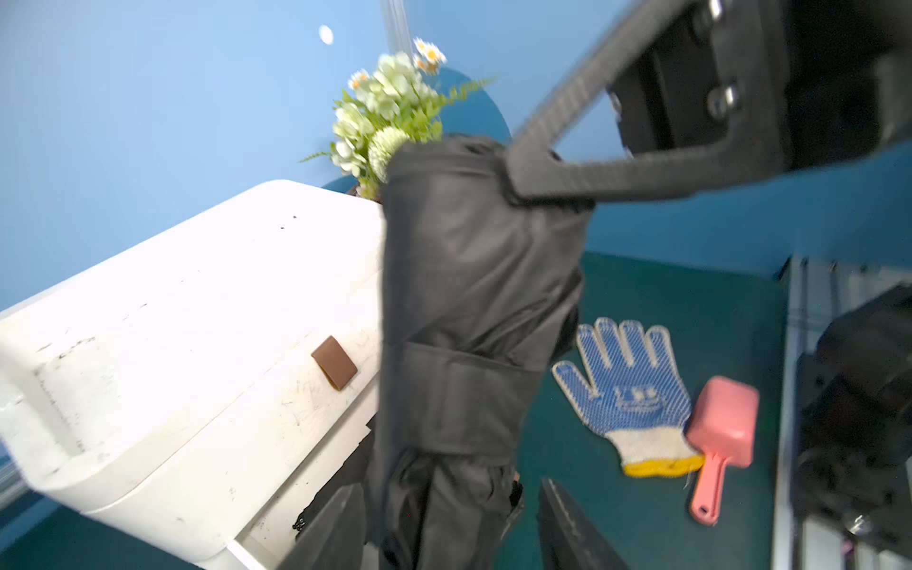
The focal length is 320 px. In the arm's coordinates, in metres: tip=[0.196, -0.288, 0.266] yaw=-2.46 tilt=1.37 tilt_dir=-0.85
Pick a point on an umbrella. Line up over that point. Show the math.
Umbrella: pixel (469, 307)
Going straight down, the gripper lands: below the picture
Offset right in the picture ≈ 0.012 m
Offset up in the picture ≈ 0.031 m
Picture right, in the arm's axes = (cos(yaw), sin(yaw)) = (cos(-2.46), sin(-2.46)) = (-0.777, -0.630)
Picture up, in the arm's axes = (-sin(yaw), cos(yaw)) = (0.630, -0.777)
Move = offset right · picture right + offset up · picture up = 0.012 · (-0.777, -0.630) + 0.031 · (0.630, -0.777) = (0.010, -0.032) m
Goal = tip + move = (0.196, -0.288) + (0.010, -0.032) = (0.206, -0.320) m
Length of the move = √(0.010² + (-0.032)²) = 0.034 m
Already lined up (within 0.02 m)? 0.034 ≥ 0.02, so no
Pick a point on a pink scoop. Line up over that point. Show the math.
Pink scoop: pixel (720, 433)
Going straight down, the gripper lands: below the picture
Offset right in the picture ≈ 0.220 m
Offset up in the picture ≈ 0.123 m
Picture right, in the arm's axes = (cos(yaw), sin(yaw)) = (cos(-2.46), sin(-2.46)) = (-0.777, -0.630)
Picture up, in the arm's axes = (-sin(yaw), cos(yaw)) = (0.630, -0.777)
Move = offset right · picture right + offset up · picture up = 0.220 · (-0.777, -0.630) + 0.123 · (0.630, -0.777) = (-0.093, -0.234) m
Goal = tip + move = (0.196, -0.288) + (-0.093, -0.234) = (0.103, -0.522) m
Length of the move = √((-0.093)² + (-0.234)²) = 0.252 m
Already lined up (within 0.02 m)? 0.252 ≥ 0.02, so no
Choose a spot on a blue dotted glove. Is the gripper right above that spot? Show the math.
Blue dotted glove: pixel (628, 389)
Going straight down, the gripper lands: below the picture
Offset right in the picture ≈ 0.168 m
Offset up in the picture ≈ 0.195 m
Picture right, in the arm's axes = (cos(yaw), sin(yaw)) = (cos(-2.46), sin(-2.46)) = (-0.777, -0.630)
Picture up, in the arm's axes = (-sin(yaw), cos(yaw)) = (0.630, -0.777)
Move = offset right · picture right + offset up · picture up = 0.168 · (-0.777, -0.630) + 0.195 · (0.630, -0.777) = (-0.008, -0.257) m
Goal = tip + move = (0.196, -0.288) + (-0.008, -0.257) = (0.188, -0.545) m
Length of the move = √((-0.008)² + (-0.257)²) = 0.257 m
Lined up (within 0.02 m)? 0.257 ≥ 0.02, so no
